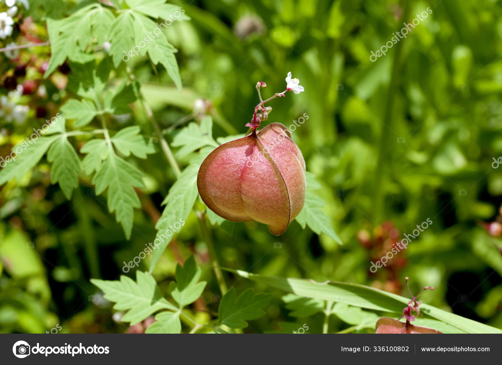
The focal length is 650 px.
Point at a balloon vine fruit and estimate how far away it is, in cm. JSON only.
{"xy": [257, 174], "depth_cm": 16.6}
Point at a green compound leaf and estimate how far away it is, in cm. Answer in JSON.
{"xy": [178, 203], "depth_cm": 18.0}
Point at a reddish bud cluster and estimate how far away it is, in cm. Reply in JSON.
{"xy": [380, 250], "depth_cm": 27.8}
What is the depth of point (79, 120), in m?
0.200
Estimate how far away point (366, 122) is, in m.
0.315
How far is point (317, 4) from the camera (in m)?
0.294
